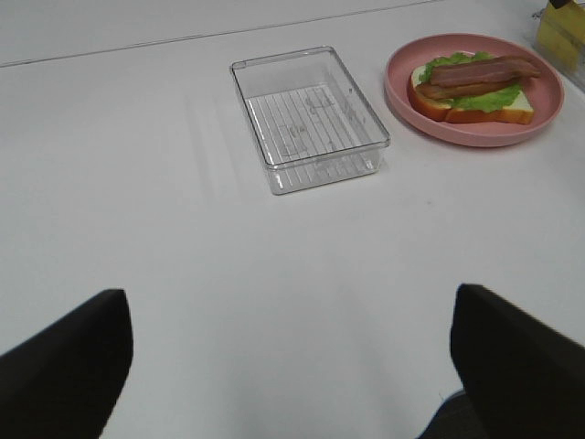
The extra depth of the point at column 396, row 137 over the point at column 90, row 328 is forty-four centimetres.
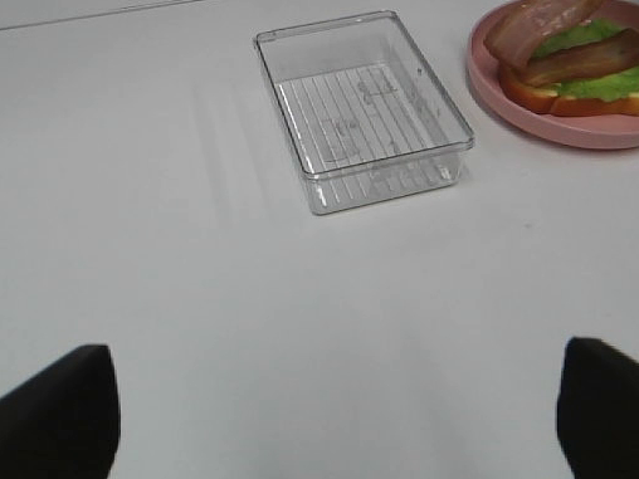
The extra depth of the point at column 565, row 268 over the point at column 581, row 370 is thirty-three centimetres.
